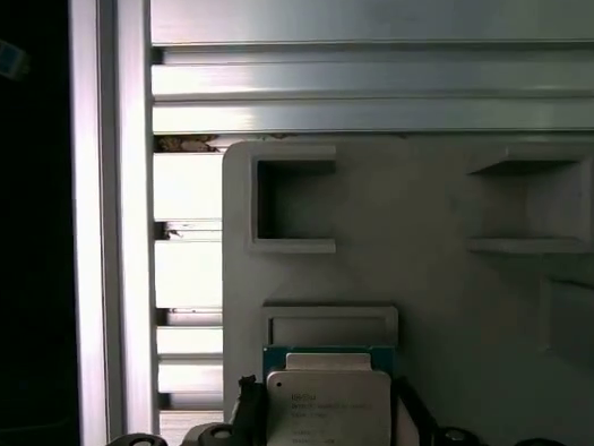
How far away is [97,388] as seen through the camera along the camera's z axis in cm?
20.4

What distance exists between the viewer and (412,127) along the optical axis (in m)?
0.205

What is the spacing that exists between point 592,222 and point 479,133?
0.067 meters

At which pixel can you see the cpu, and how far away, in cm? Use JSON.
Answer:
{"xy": [328, 428], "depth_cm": 14.7}

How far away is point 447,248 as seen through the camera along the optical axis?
0.643 feet

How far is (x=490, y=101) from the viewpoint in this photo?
205 mm

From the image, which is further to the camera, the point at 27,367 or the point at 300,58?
the point at 27,367

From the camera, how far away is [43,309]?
3.345ft

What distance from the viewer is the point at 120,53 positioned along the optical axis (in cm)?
20.8

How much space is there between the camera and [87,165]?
20.6cm

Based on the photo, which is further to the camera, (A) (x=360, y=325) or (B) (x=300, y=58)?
(B) (x=300, y=58)

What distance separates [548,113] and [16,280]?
1128 mm

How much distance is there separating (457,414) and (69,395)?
3.522 feet

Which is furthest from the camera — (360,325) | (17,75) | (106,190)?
(17,75)

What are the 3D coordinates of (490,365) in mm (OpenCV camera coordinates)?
(86, 63, 196)

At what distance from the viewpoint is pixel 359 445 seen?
0.147 metres

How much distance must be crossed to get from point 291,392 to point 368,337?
0.165ft

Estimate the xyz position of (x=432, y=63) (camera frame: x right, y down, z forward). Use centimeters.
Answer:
(6.1, -7.2, 20.6)

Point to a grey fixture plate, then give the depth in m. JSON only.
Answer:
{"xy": [447, 292], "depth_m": 0.196}
